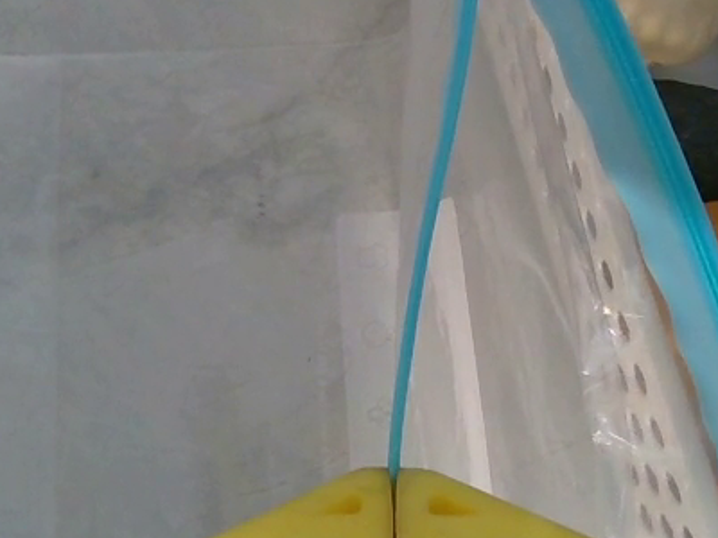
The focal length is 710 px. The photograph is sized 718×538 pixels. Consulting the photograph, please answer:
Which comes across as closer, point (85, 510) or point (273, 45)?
point (85, 510)

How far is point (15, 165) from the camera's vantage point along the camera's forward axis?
248 mm

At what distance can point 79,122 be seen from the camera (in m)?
0.250

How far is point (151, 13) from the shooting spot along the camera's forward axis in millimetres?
257

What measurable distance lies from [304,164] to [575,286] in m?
0.105

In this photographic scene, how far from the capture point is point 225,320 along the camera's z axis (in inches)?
9.50

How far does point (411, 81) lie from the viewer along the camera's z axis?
25.4 centimetres

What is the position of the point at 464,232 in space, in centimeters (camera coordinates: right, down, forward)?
(3.7, -1.3, 24.7)

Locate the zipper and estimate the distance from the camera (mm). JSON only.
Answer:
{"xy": [437, 171], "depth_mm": 250}

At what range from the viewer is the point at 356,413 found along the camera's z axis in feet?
0.779

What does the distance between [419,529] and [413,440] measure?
0.546 feet

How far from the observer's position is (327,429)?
0.776ft

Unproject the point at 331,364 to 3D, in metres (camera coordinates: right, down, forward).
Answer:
(-0.009, 0.032, 0.240)

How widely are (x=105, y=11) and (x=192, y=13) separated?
32 millimetres

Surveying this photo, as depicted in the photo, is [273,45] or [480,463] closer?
[480,463]

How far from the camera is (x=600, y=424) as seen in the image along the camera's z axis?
23.9 cm

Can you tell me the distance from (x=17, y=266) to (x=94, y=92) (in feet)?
0.217
